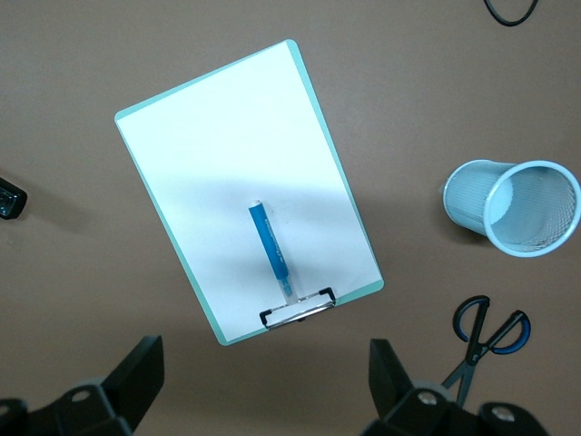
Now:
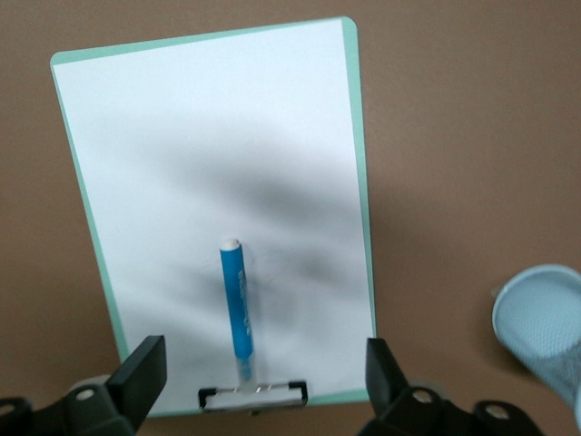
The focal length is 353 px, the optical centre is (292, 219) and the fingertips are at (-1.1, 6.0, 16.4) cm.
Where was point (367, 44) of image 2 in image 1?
[307, 52]
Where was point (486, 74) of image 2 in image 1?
[386, 47]
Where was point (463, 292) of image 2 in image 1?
[419, 195]
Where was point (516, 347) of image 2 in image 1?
[469, 223]
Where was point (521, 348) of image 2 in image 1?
[474, 222]
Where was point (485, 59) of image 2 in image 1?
[382, 38]
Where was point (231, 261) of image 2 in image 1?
[257, 213]
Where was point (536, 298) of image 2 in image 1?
[469, 185]
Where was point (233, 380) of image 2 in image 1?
[281, 299]
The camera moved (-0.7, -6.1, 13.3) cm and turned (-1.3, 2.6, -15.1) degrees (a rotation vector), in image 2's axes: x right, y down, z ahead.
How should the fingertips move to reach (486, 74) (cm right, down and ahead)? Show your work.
Match in image 1: (386, 47)
Lens distortion: small
With the camera's turn undone = (386, 47) rotated by (1.3, -2.6, 15.1) degrees = (412, 68)
Shift in x = 412 - 486 = -74 px
Pixels from centre = 412 - 292 = 120 px
Depth = (focal length * move right - pixels from centre * move ahead) / shift = (353 * (-0.7) - 120 * 13.3) / (-74) = (-247.1 - 1596) / (-74) = -1843.1 / (-74) = 24.9 cm
Right of the camera ~ 13.8 cm
Down from the camera ~ -10.5 cm
From the fingertips = (right, down, depth) - fingertips = (13.8, -10.5, 24.9) - (-1.1, 6.0, 16.4) = (14.9, -16.5, 8.5) cm
If I closed now, would that point be between the fingertips? no
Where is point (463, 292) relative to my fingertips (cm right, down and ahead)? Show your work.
Match in image 1: (419, 195)
Lens distortion: small
With the camera's turn undone = (419, 195) rotated by (1.3, -2.6, 15.1) degrees = (404, 219)
Shift in y = 219 - 292 = -73 px
Pixels from centre = 219 - 219 = 0 px
Depth = (focal length * move down - pixels from centre * move ahead) / shift = (353 * (-6.1) - 0 * 13.3) / (-73) = (-2153.3 - 0) / (-73) = -2153.3 / (-73) = 29.5 cm
Right of the camera = (x - centre x) * depth / focal length = (463 - 292) * 29.5 / 353 = 14.3 cm
Down from the camera = (y - centre y) * depth / focal length = (292 - 219) * 29.5 / 353 = 6.1 cm
From the fingertips = (right, down, depth) - fingertips = (14.3, 6.1, 29.5) - (-1.1, 6.0, 16.4) = (15.4, 0.1, 13.1) cm
If I closed now, would that point be between the fingertips? no
